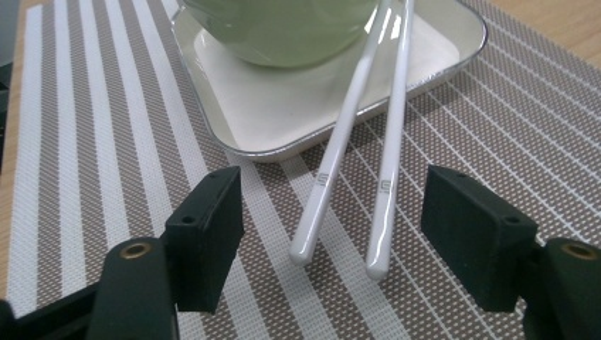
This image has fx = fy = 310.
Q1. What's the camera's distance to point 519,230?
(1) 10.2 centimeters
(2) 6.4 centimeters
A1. 2

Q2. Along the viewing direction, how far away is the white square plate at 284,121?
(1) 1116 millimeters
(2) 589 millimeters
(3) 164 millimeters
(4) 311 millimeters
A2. 3

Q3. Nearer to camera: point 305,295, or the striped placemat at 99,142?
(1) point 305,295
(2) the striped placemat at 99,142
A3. 1

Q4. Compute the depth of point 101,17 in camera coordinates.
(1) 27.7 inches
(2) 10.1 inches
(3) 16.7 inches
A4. 2

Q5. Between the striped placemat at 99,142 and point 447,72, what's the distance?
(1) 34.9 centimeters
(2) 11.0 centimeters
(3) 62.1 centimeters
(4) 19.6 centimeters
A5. 4

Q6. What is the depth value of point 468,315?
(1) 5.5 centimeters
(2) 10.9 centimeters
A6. 2

